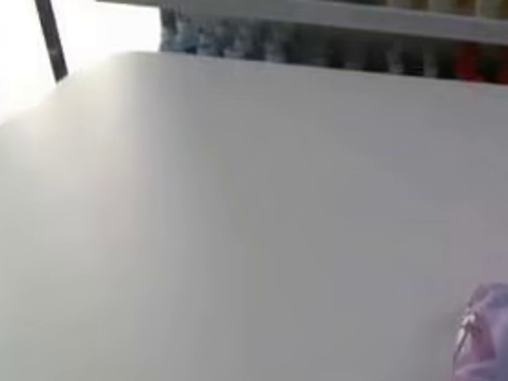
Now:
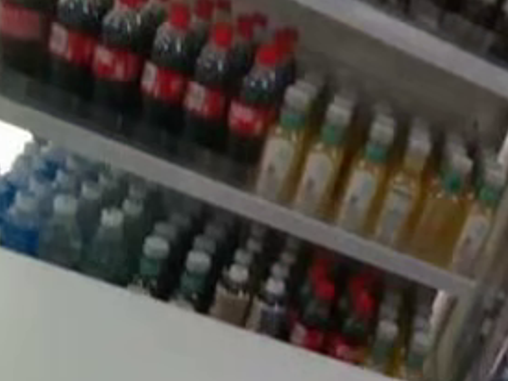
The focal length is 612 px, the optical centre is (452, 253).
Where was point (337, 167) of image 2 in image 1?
out of view
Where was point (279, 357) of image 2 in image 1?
[498, 97]
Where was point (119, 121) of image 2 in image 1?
out of view
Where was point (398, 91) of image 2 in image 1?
out of view
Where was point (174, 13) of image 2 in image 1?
out of view
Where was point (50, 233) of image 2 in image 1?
hidden
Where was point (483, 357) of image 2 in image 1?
out of view
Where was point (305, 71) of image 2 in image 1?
out of view
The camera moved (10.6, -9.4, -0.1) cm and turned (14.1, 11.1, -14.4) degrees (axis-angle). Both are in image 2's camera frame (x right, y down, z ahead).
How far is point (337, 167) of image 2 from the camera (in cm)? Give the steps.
In image 1: out of view, so can't triangulate
Depth: about 103.4 cm
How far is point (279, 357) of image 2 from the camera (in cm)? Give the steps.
In image 1: (498, 97)
Lens distortion: small
Without the rotation = (498, 97) rotated by (-14.1, -11.1, 14.4) degrees = (398, 251)
Parallax in x = 398 - 279 = 119 px
Pixels from centre = 398 - 452 = -54 px
Depth = (focal length * move right - pixels from centre * move ahead) / parallax = (612 * 10.6 - (-54) * (-0.1)) / 119 = (6487.2 - 5.4) / 119 = 6481.8 / 119 = 54.5 cm
